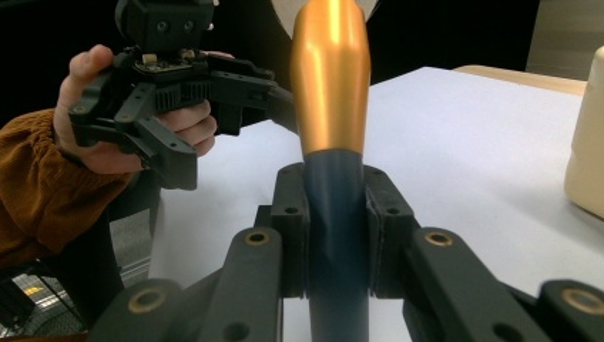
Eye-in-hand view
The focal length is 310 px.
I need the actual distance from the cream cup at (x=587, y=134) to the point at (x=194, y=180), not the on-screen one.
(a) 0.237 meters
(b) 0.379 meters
(a) 0.237 meters
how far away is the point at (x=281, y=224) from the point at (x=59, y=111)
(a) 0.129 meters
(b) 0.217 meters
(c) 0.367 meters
(b) 0.217 meters
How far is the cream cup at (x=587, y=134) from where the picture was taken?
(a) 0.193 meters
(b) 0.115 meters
(a) 0.193 meters
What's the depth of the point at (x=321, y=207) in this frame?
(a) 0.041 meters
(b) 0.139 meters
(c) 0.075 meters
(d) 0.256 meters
(c) 0.075 meters
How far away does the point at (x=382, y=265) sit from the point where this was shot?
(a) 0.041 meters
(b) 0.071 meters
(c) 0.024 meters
(b) 0.071 meters
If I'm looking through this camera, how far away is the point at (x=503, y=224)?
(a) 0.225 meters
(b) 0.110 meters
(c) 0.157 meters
(a) 0.225 meters
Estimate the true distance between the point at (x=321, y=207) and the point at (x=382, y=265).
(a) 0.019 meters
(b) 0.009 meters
(a) 0.019 meters
